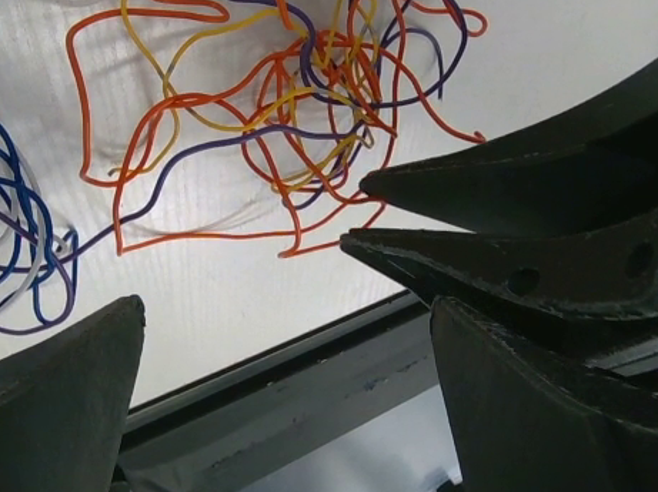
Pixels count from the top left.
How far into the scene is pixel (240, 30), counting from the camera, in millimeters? About 184 mm.
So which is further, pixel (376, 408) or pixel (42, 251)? Pixel (376, 408) is more distant.
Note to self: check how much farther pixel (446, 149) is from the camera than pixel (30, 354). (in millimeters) By about 196 mm.
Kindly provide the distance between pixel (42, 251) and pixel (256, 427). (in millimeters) Close to 242 mm.
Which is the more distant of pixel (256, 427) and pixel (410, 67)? Pixel (256, 427) is the more distant one.
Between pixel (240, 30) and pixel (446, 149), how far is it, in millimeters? approx 144 mm
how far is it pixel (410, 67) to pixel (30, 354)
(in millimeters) Looks like 194 mm.
